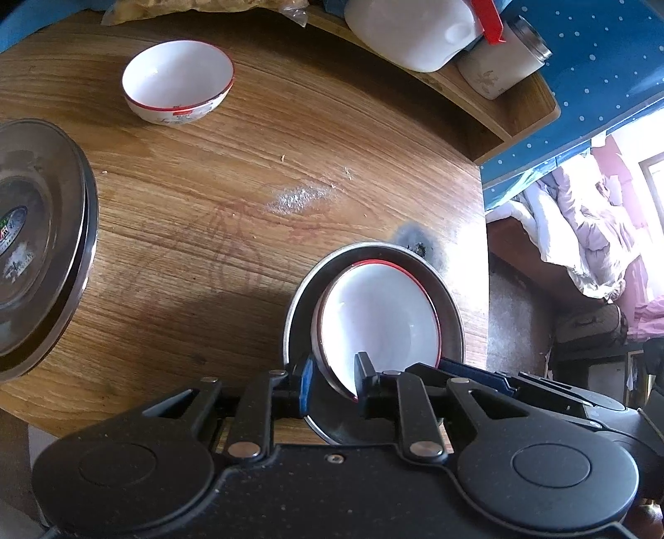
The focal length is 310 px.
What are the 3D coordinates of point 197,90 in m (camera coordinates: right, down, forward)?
(-0.106, -0.150, 0.187)

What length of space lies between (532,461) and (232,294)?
0.18 meters

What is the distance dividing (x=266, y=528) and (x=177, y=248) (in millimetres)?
177

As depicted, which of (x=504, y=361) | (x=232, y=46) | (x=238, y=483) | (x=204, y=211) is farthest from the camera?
(x=504, y=361)

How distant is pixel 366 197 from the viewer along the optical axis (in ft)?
0.83

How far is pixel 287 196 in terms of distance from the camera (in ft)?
0.72

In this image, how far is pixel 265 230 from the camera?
0.680 ft

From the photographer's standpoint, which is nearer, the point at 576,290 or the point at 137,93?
the point at 137,93

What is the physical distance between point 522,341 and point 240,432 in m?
1.76

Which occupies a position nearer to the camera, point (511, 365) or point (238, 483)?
point (238, 483)

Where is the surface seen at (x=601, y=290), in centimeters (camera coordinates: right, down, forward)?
(135.9, 2.4, 115.8)

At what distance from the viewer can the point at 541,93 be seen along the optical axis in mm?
244

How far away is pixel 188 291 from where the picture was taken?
17.6 cm

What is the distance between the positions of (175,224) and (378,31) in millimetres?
216

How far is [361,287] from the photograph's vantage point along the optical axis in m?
0.17

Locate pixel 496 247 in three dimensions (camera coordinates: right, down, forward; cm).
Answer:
(66.3, -15.8, 115.1)

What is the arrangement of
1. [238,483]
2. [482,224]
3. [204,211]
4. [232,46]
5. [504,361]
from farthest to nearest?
[504,361], [482,224], [232,46], [204,211], [238,483]

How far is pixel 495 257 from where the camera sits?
1.46 meters

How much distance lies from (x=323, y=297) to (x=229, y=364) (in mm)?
76

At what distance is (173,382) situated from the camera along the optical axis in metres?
0.16

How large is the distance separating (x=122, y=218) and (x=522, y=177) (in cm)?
52.5

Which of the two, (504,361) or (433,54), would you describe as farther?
(504,361)

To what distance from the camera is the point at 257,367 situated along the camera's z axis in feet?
0.61
